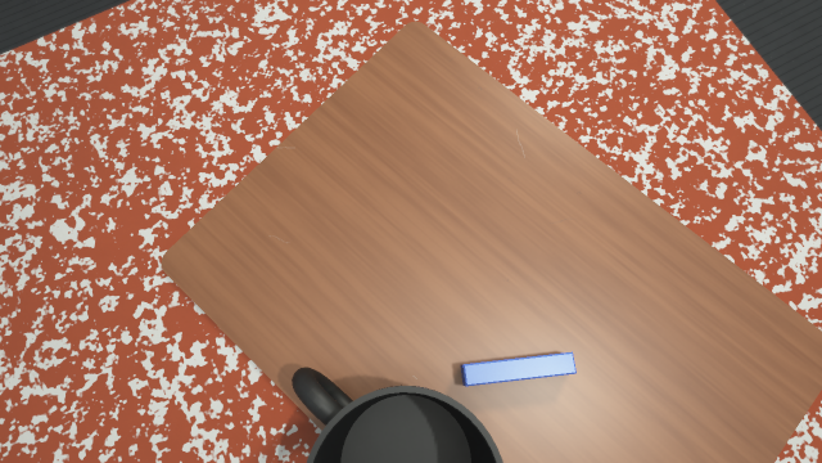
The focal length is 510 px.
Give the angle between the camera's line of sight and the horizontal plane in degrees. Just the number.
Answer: 75
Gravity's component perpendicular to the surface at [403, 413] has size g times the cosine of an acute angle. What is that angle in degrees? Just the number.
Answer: 0
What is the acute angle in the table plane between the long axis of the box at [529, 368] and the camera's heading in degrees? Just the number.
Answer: 84
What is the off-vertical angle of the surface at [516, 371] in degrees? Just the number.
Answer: 90
